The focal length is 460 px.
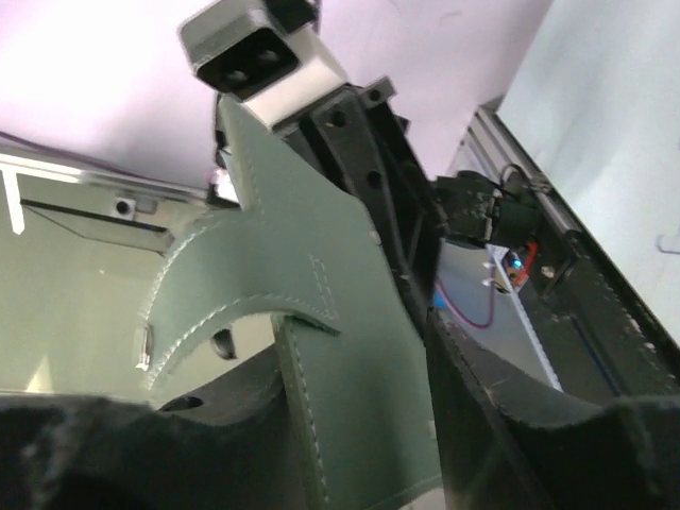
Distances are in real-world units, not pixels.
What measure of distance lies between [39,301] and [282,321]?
48.41 inches

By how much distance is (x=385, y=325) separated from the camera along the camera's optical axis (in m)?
0.144

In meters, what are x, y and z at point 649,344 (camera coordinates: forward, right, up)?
(0.390, 0.282, -0.082)

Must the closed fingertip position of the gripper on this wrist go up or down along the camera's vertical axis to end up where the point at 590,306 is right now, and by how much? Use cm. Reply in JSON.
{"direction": "down", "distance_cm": 3.7}

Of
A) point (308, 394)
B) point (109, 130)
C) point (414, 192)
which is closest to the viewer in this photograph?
point (308, 394)

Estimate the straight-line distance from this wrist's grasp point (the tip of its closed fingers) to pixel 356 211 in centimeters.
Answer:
4.2

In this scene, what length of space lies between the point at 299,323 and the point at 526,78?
69.8 cm

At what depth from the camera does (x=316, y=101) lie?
230 millimetres

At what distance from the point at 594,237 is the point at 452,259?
32.1 centimetres

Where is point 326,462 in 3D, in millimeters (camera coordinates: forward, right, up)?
(90, -2, -41)

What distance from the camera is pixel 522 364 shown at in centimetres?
56.3

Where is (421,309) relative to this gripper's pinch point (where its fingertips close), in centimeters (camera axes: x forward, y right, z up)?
(5.6, 2.5, -0.7)

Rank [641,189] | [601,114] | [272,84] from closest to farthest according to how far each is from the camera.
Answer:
1. [272,84]
2. [641,189]
3. [601,114]

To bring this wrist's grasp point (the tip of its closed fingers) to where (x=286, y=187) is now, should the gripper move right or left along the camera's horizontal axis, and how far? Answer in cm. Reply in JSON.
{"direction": "left", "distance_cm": 2.7}

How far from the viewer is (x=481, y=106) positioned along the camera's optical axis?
80.0 cm

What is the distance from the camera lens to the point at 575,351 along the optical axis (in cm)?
47.6

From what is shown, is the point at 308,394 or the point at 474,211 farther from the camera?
the point at 474,211

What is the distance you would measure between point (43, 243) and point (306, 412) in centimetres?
111.5

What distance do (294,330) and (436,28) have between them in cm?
73.6

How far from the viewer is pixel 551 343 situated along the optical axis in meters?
0.512

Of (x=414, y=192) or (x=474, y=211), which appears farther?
(x=474, y=211)

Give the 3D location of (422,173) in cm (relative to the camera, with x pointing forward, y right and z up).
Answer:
(24.8, 4.5, 4.4)

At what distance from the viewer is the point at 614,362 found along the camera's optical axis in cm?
42.2

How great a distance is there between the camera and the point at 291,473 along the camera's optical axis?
0.085 meters

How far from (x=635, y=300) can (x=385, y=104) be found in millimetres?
343

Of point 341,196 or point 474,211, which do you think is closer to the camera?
point 341,196

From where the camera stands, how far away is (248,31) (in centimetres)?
19.7
